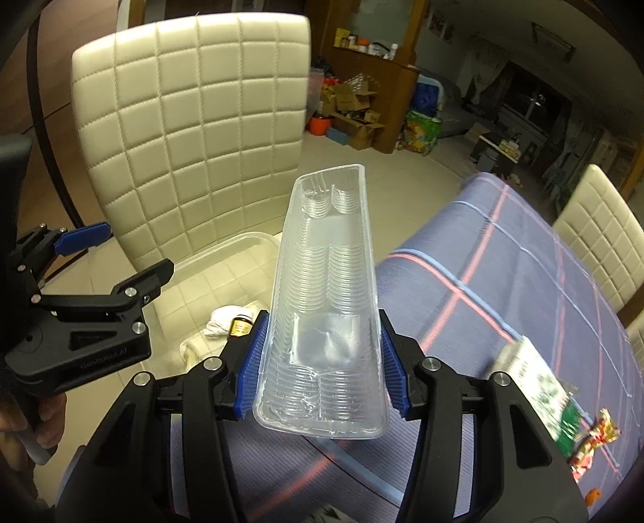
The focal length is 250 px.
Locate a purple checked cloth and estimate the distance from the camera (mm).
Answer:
(503, 282), 214 mm

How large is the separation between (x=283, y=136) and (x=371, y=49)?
2.084 m

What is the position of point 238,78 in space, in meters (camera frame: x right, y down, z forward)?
(-0.125, -0.272, 0.290)

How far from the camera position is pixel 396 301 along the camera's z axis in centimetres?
17.8

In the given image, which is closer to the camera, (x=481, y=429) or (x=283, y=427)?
(x=481, y=429)

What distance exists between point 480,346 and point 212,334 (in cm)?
40.9

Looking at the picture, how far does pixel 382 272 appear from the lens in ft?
0.676

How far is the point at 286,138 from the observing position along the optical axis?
417 mm

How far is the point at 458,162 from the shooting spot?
8.045 feet

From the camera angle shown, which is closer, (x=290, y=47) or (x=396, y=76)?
(x=290, y=47)

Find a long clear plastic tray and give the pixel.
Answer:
[326, 282]

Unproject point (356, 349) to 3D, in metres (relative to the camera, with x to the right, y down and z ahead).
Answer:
(0.017, 0.045, 0.115)

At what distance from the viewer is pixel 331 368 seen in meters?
0.110

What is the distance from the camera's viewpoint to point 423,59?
2.662 metres

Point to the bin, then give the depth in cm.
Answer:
[226, 250], 37.4 cm

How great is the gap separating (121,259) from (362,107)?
6.726 ft

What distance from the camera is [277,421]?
90 millimetres

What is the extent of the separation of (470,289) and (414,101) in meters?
2.532

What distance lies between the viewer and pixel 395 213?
1.539 meters

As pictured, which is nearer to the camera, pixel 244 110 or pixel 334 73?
pixel 244 110
